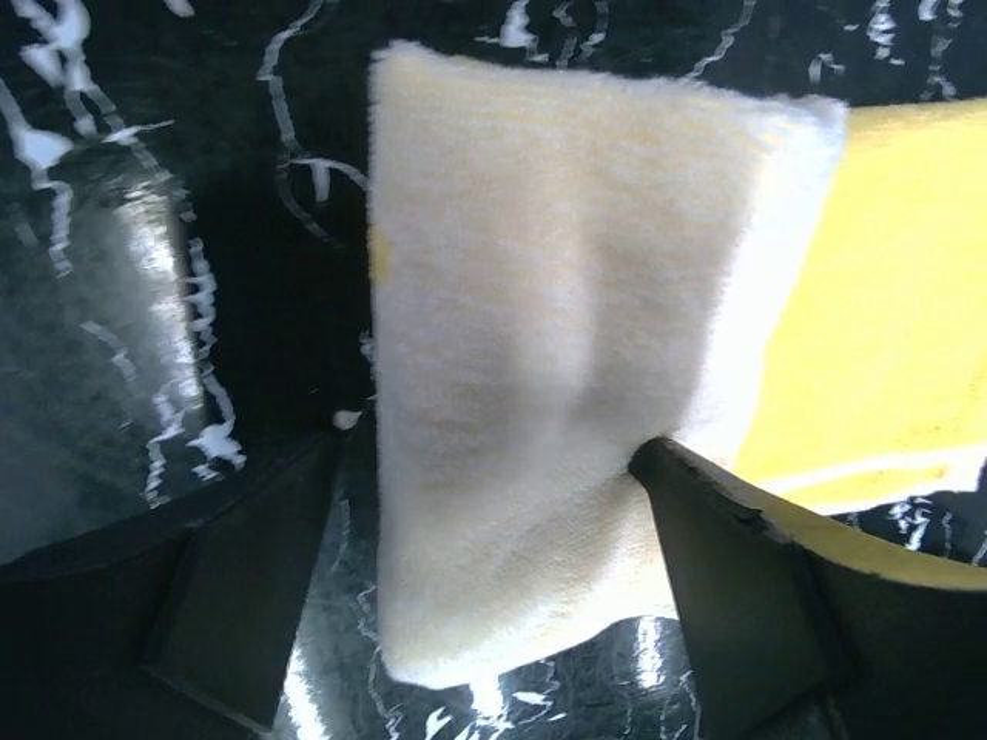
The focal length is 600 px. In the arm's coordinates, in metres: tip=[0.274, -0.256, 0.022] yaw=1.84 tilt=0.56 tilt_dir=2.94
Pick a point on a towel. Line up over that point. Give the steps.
Towel: at (591, 239)
Spot straight below the gripper: (488, 453)
Gap right in the image ≈ 0.022 m
Gap up in the image ≈ 0.053 m
Image right, in the arm's axes = (cos(yaw), sin(yaw)) = (cos(1.84), sin(1.84)) = (-0.266, 0.964)
Image up, in the arm's axes = (-sin(yaw), cos(yaw)) = (-0.964, -0.266)
Move = gap right · image right + gap up · image up = 0.022 · (-0.266, 0.964) + 0.053 · (-0.964, -0.266) = (-0.057, 0.007) m
New position = tip + move = (0.274, -0.256) + (-0.057, 0.007) = (0.217, -0.249) m
Distance to move = √((-0.057)² + 0.007²) = 0.057 m
Lined up already (within 0.02 m)? 0.057 ≥ 0.02, so no
